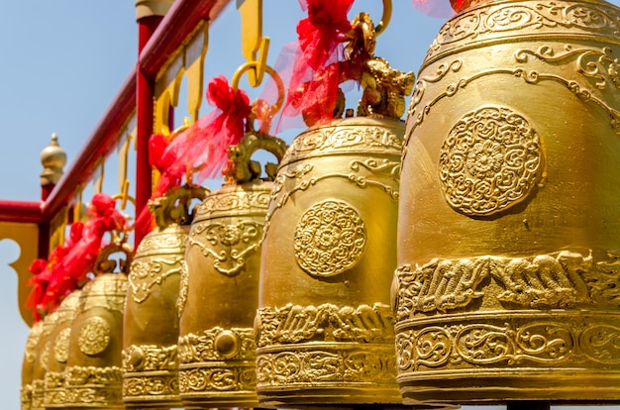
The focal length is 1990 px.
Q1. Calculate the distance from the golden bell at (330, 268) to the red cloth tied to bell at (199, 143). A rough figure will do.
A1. About 0.8 metres.

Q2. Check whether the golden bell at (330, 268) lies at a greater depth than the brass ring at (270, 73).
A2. no

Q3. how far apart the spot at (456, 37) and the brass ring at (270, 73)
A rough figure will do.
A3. 0.8 metres or so.

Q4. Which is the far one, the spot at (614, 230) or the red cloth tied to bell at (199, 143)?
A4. The red cloth tied to bell at (199, 143) is the farther one.

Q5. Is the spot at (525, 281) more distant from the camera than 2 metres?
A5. yes

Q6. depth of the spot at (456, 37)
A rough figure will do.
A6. Somewhere near 2.9 metres.

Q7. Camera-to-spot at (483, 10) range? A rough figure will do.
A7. Approximately 2.9 metres.

